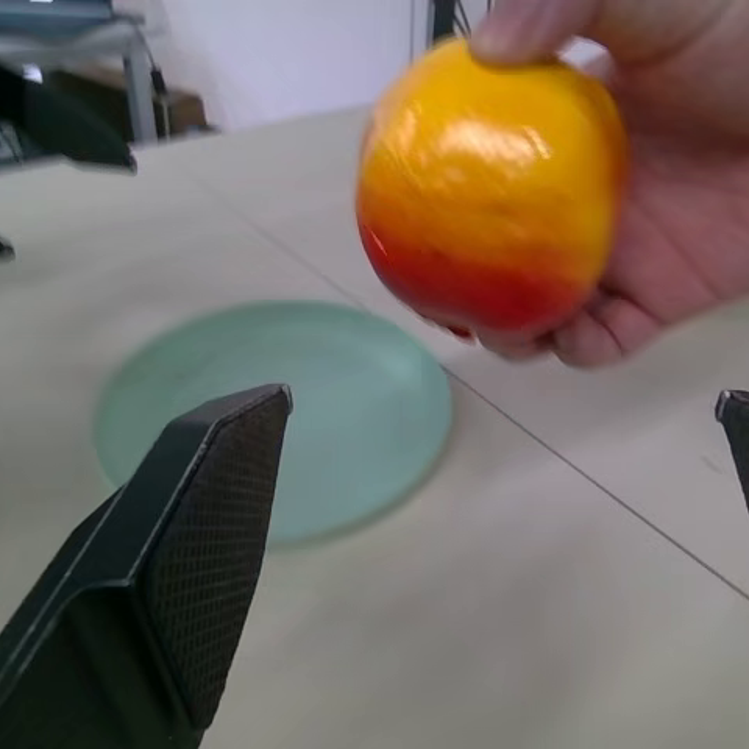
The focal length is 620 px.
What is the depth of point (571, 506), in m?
0.314
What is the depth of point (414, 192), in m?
0.128
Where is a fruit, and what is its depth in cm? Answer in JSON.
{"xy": [487, 188], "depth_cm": 12.6}
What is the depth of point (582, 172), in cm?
12.9
